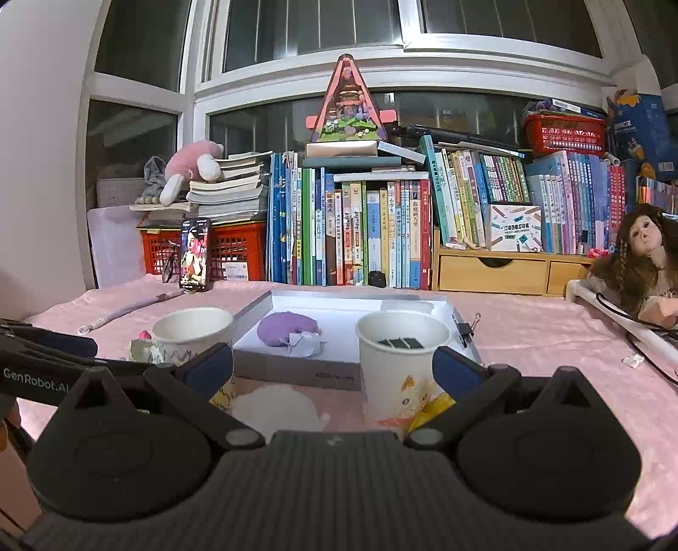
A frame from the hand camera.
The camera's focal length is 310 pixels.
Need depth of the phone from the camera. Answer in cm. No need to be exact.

64cm

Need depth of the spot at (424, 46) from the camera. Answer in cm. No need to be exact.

64cm

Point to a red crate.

(237, 254)

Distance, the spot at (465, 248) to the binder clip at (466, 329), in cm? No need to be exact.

28cm

